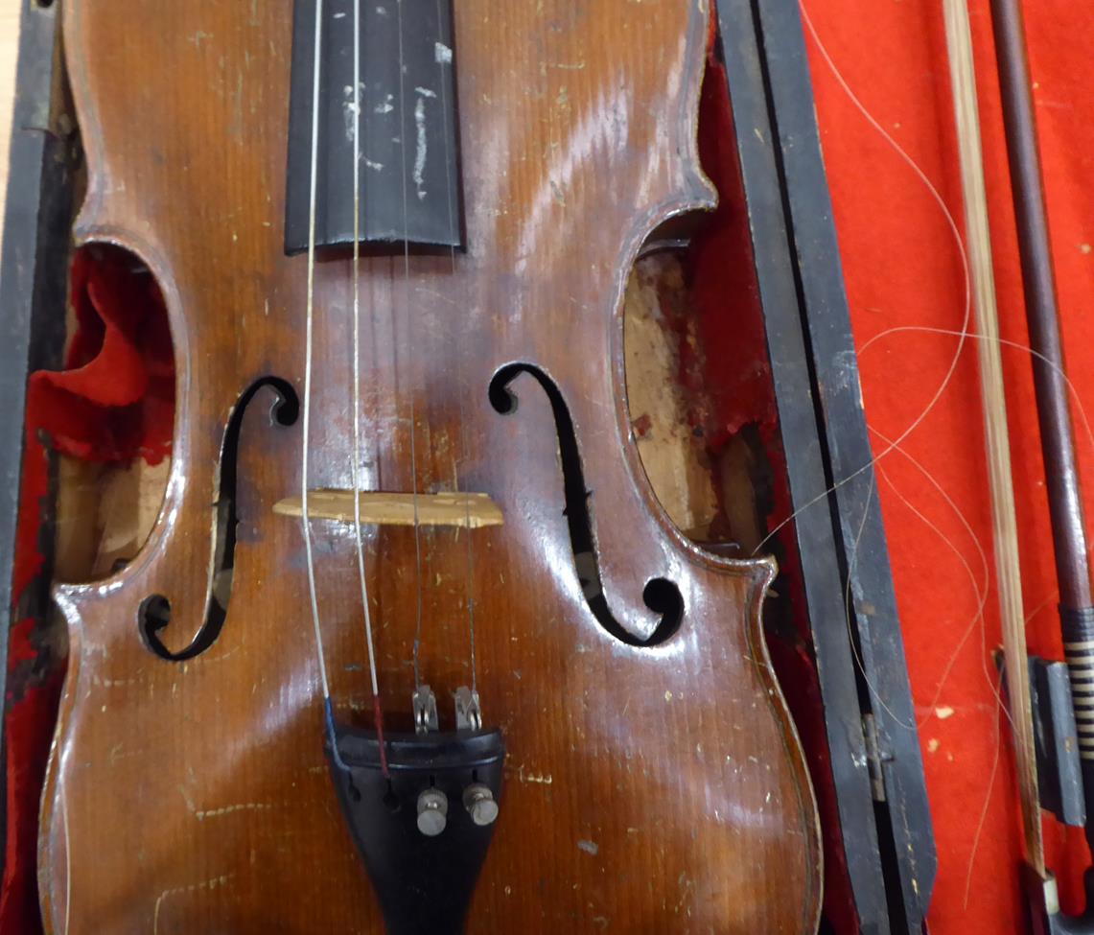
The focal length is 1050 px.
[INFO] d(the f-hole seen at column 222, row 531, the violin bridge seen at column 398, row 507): 1.8 in
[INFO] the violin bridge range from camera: 9.5 in
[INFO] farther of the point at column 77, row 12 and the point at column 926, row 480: the point at column 926, row 480
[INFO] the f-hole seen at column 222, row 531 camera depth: 9.8 in
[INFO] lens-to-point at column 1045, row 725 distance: 11.5 in
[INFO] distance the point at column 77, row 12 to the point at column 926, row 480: 11.0 in
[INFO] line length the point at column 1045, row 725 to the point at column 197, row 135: 10.9 in
